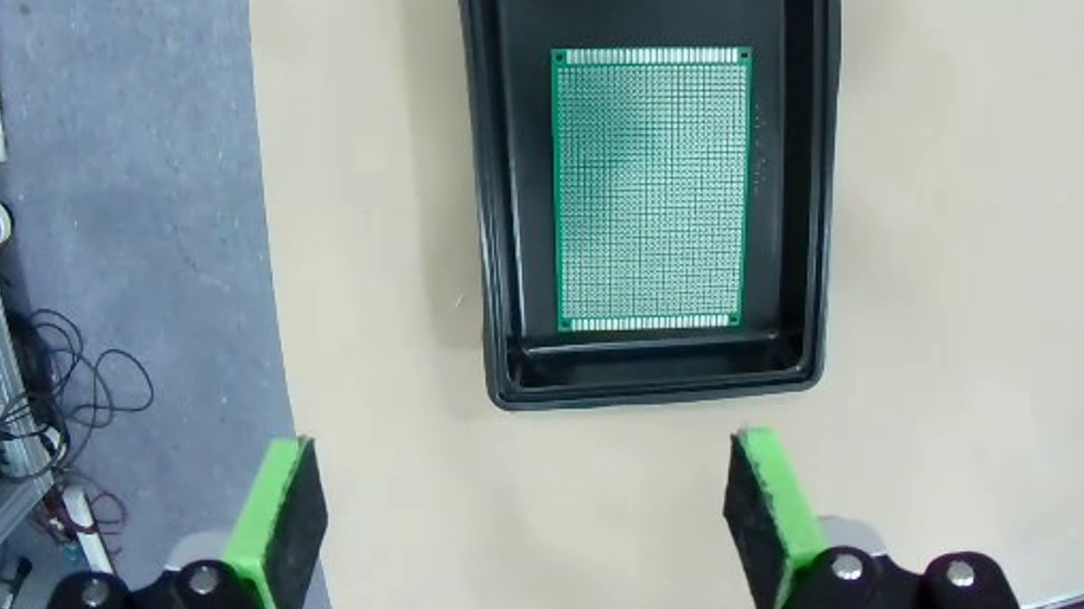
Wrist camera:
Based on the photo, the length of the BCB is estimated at twelve centimetres.
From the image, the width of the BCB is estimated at eight centimetres.
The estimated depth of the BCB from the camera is thirty-one centimetres.
